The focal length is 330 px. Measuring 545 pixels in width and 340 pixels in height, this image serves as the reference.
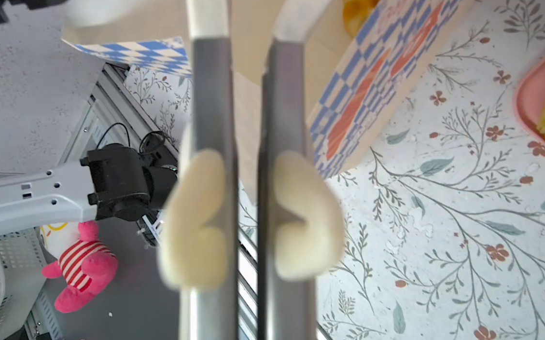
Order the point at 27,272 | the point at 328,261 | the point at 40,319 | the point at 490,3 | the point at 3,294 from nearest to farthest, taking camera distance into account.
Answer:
the point at 328,261 < the point at 490,3 < the point at 3,294 < the point at 27,272 < the point at 40,319

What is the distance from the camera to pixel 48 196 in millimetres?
339

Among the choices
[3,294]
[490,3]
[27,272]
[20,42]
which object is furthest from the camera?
[27,272]

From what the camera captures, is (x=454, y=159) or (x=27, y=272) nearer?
(x=454, y=159)

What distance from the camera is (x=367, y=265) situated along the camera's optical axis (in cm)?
37.3

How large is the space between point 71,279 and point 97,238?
7.2 cm

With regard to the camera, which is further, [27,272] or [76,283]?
[27,272]

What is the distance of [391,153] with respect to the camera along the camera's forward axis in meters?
0.364

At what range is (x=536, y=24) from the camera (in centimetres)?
30.9

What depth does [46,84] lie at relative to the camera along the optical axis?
0.579 metres

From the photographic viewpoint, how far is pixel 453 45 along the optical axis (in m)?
0.337

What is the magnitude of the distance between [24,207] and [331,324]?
14.15 inches

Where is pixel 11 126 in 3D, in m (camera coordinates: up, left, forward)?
(0.078, 0.501, 0.579)

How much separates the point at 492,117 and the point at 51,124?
739 millimetres

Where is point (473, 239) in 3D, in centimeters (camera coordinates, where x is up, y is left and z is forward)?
(-6.1, -19.0, 32.7)

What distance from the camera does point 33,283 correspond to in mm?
657

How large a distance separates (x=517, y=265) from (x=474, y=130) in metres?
0.118

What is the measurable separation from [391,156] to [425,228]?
76 mm

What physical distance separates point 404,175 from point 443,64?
11.5 centimetres

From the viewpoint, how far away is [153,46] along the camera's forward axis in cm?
15.1

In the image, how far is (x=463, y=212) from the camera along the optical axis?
332mm

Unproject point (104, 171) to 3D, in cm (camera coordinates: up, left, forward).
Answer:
(-0.1, 20.6, 38.0)

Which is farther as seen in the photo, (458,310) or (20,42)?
(20,42)
